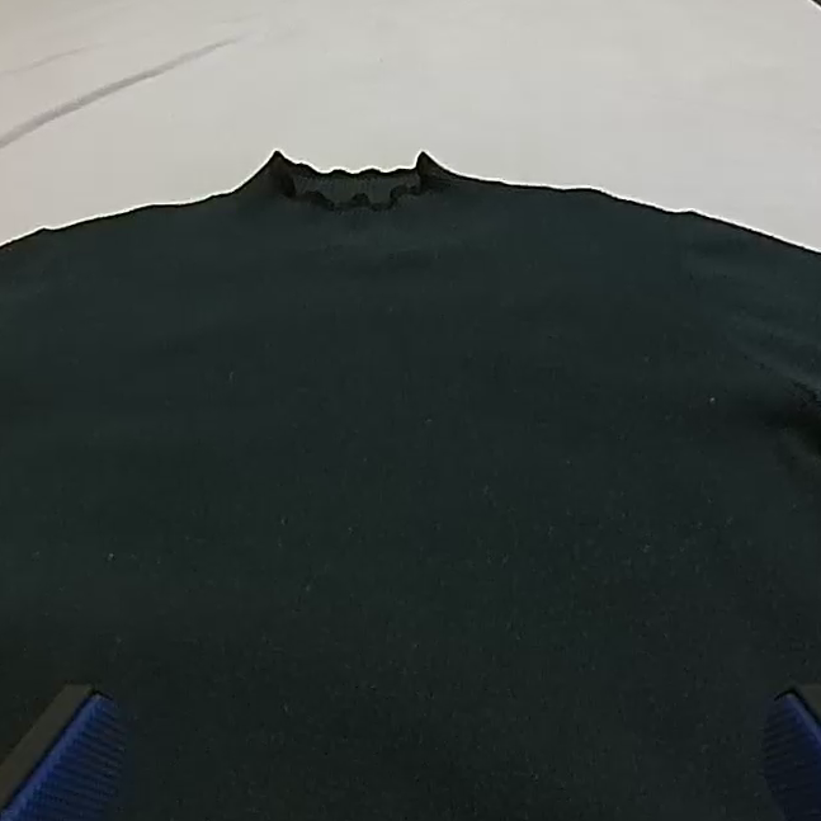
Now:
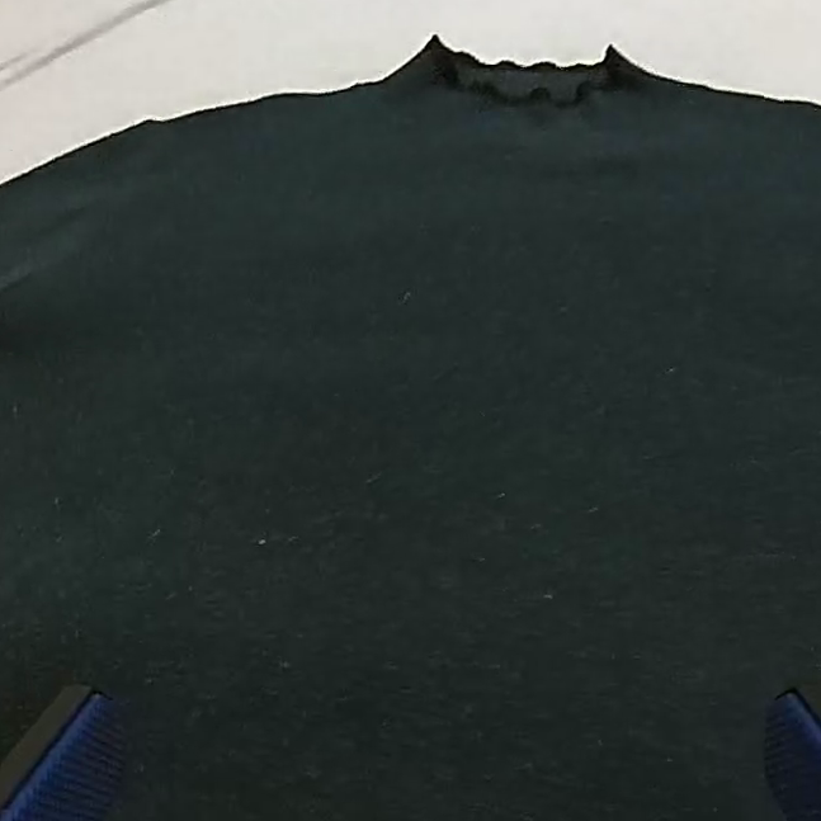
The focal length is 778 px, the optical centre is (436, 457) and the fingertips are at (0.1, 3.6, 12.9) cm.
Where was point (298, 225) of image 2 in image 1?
[153, 318]
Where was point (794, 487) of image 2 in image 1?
[515, 509]
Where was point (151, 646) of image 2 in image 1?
[38, 651]
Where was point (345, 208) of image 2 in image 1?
[190, 303]
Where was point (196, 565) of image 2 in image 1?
[67, 581]
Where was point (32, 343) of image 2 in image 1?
out of view
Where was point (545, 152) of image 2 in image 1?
[359, 250]
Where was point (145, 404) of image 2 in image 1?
[31, 460]
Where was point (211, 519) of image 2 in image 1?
[77, 546]
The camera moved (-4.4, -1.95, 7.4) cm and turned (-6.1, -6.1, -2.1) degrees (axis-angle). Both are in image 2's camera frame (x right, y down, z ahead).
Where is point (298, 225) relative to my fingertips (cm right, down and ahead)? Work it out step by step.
Same point in image 1: (153, 318)
Lens distortion: too large to triangulate
Depth by eye ≈ 29.2 cm
Right of the camera ≈ -5.4 cm
Down from the camera ≈ -9.1 cm
From the fingertips = (right, down, depth) - fingertips = (-5.4, -9.1, 29.2) - (0.1, 3.6, 12.9) = (-5.5, -12.7, 16.3) cm
Between the fingers? no
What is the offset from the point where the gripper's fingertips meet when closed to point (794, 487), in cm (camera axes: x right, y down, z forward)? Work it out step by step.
Same point in image 1: (515, 509)
Lens distortion: too large to triangulate
Depth by eye ≈ 20.8 cm
Right of the camera ≈ 10.4 cm
Down from the camera ≈ 0.9 cm
From the fingertips = (right, down, depth) - fingertips = (10.4, 0.9, 20.8) - (0.1, 3.6, 12.9) = (10.3, -2.7, 7.9) cm
Between the fingers? no
